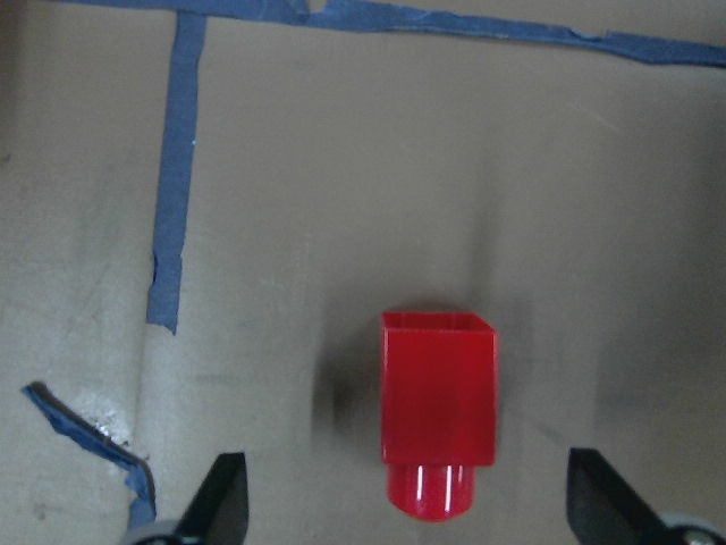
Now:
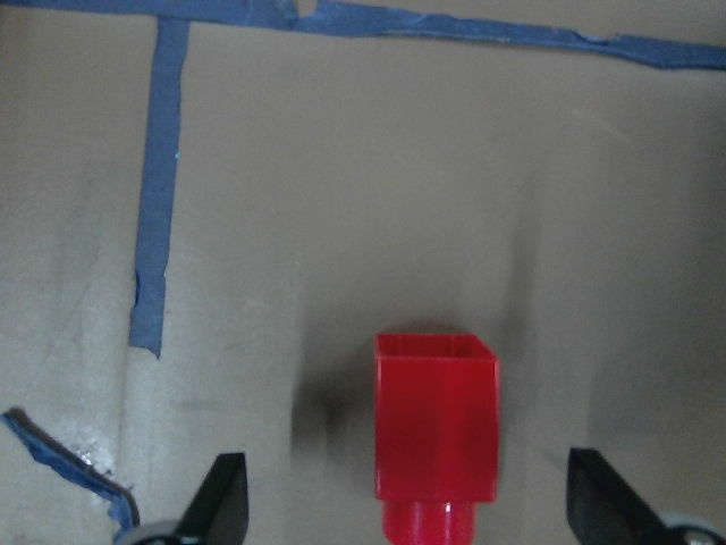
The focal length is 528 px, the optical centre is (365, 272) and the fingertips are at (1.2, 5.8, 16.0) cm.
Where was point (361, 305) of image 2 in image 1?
[367, 285]
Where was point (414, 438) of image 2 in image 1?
[418, 406]
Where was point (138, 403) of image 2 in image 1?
[155, 377]
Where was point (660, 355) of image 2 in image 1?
[651, 335]
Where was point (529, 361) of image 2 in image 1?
[525, 339]
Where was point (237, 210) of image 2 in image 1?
[251, 195]
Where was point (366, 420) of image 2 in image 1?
[373, 393]
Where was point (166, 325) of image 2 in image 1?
[182, 303]
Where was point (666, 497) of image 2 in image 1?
[656, 474]
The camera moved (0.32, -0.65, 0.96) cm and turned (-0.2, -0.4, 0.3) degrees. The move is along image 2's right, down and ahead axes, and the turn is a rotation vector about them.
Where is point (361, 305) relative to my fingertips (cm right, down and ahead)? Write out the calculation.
In image 1: (367, 285)
Lens distortion: small
Corrected for the turn = (367, 285) rotated by (0.2, 0.4, -0.3) degrees = (371, 283)
Parallax in y = 283 − 305 = -22 px
Pixels from centre = 283 − 272 = 11 px
Depth = (focal length × move down − pixels from centre × move ahead) / parallax = (528 × (-0.65) − 11 × 0.96) / (-22) = (-343.2 − 10.56) / (-22) = -353.76 / (-22) = 16.1 cm
Right of the camera = (x − centre x) × depth / focal length = (361 − 365) × 16.1 / 528 = -0.1 cm
Down from the camera = (y − centre y) × depth / focal length = (305 − 272) × 16.1 / 528 = 1.0 cm
From the fingertips = (right, down, depth) − fingertips = (-0.1, 1.0, 16.1) − (1.2, 5.8, 16.0) = (-1.3, -4.8, 0.1) cm
Between the fingers? no
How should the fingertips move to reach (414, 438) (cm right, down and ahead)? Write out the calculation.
In image 1: (418, 406)
Lens distortion: small
Corrected for the turn = (418, 406) rotated by (0.2, 0.4, -0.3) degrees = (422, 404)
Parallax in y = 404 − 438 = -34 px
Pixels from centre = 404 − 272 = 132 px
Depth = (focal length × move down − pixels from centre × move ahead) / parallax = (528 × (-0.65) − 132 × 0.96) / (-34) = (-343.2 − 126.72) / (-34) = -469.92 / (-34) = 13.8 cm
Right of the camera = (x − centre x) × depth / focal length = (414 − 365) × 13.8 / 528 = 1.3 cm
Down from the camera = (y − centre y) × depth / focal length = (438 − 272) × 13.8 / 528 = 4.3 cm
From the fingertips = (right, down, depth) − fingertips = (1.3, 4.3, 13.8) − (1.2, 5.8, 16.0) = (0.1, -1.5, -2.2) cm
Between the fingers? maybe
